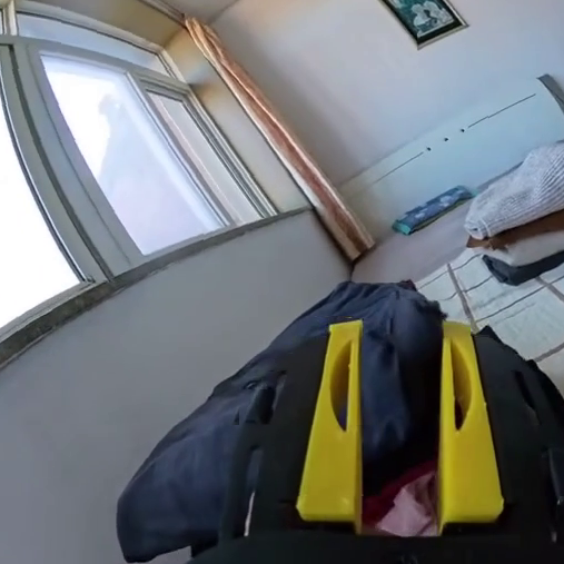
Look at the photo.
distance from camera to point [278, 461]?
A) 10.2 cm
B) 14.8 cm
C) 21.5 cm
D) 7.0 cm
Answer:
D)
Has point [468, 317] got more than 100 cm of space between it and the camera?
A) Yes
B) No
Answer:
B)
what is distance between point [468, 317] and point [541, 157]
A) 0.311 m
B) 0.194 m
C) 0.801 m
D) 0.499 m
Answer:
D)
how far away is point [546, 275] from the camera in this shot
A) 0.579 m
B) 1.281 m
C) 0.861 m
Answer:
A)
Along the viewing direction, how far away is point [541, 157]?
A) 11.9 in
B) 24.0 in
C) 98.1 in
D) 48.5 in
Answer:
B)
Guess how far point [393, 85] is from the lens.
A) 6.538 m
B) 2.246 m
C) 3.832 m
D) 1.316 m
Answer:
B)
